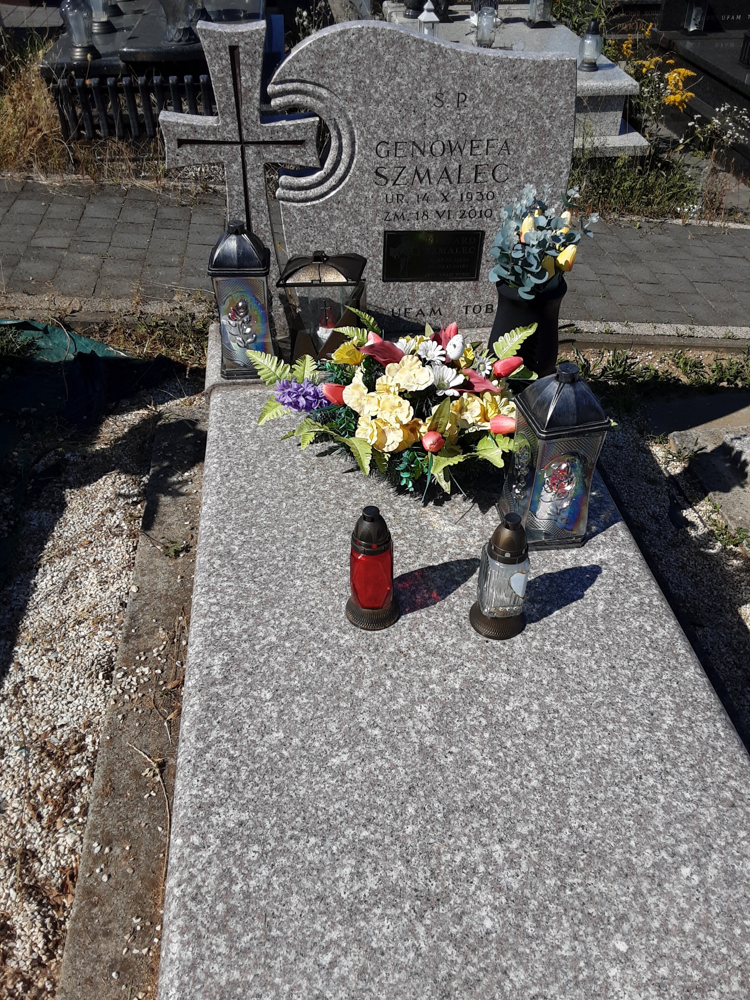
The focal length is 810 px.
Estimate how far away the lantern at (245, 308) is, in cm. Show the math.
Opposite edges: (236, 219), (244, 378)
True size ≈ 36.7 cm
Size in pixels = √((244 − 236)² + (378 − 219)²) = 159 px
Depth = focal length × true size ÷ size in pixels = 810 × 36.7 ÷ 159 = 187.0 cm
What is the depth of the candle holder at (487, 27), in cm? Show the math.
Opposite edges: (487, 6), (484, 47)
True size ≈ 25.5 cm
Size in pixels = √((487 − 484)² + (47 − 6)²) = 41 px
Depth = focal length × true size ÷ size in pixels = 810 × 25.5 ÷ 41 = 503.8 cm
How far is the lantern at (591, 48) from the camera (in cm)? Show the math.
Opposite edges: (592, 19), (588, 71)
True size ≈ 30.7 cm
Size in pixels = √((592 − 588)² + (71 − 19)²) = 52 px
Depth = focal length × true size ÷ size in pixels = 810 × 30.7 ÷ 52 = 478.2 cm
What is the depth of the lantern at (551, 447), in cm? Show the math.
Opposite edges: (570, 361), (541, 549)
True size ≈ 34.2 cm
Size in pixels = √((570 − 541)² + (549 − 361)²) = 190 px
Depth = focal length × true size ÷ size in pixels = 810 × 34.2 ÷ 190 = 145.8 cm
